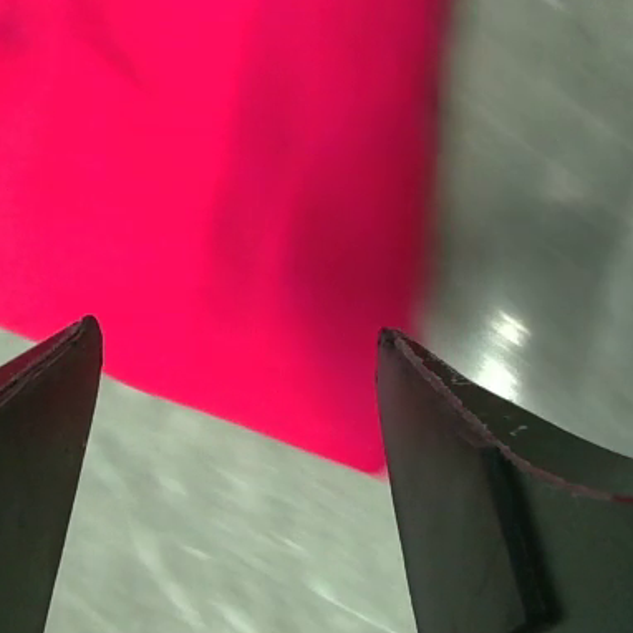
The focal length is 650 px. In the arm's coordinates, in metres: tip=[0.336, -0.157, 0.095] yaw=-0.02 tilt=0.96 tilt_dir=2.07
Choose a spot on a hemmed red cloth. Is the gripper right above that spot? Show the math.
Hemmed red cloth: at (123, 93)
Where the gripper would land: (384, 302)
Gap right in the image ≈ -0.117 m
Gap up in the image ≈ 0.077 m
Image right, in the arm's axes = (cos(yaw), sin(yaw)) = (cos(-0.02), sin(-0.02)) = (1.000, -0.020)
Image up, in the arm's axes = (-sin(yaw), cos(yaw)) = (0.020, 1.000)
Move = gap right × image right + gap up × image up = -0.117 × (1.000, -0.020) + 0.077 × (0.020, 1.000) = (-0.115, 0.079) m
Goal = tip + move = (0.336, -0.157) + (-0.115, 0.079) = (0.221, -0.078) m
Length of the move = √((-0.115)² + 0.079²) = 0.140 m
Lined up (within 0.02 m)? 0.140 ≥ 0.02, so no
